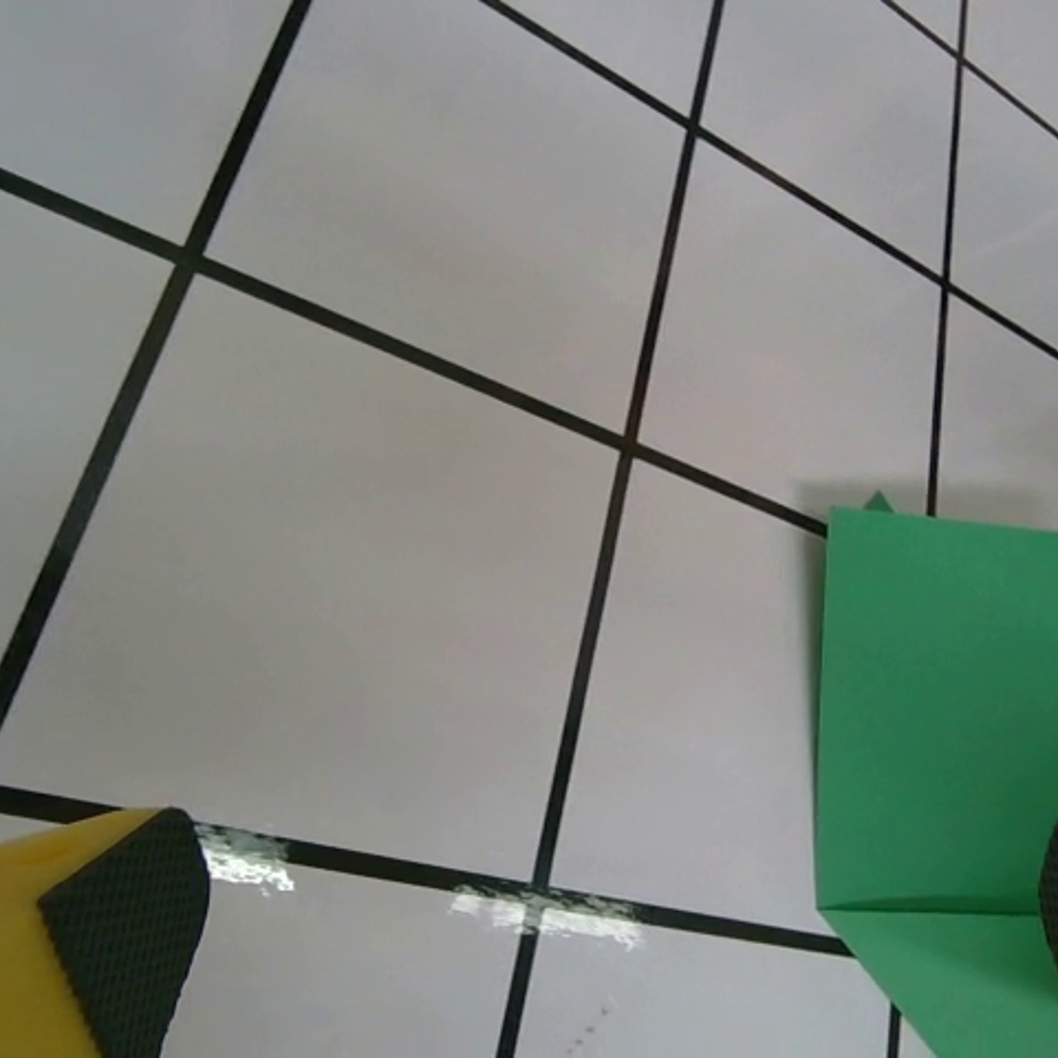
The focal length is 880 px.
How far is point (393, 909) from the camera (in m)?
0.159
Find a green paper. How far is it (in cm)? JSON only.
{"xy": [979, 644], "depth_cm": 23.5}
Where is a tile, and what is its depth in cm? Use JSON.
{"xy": [314, 629], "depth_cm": 16.3}
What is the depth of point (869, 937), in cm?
20.8
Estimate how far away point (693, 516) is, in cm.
21.1
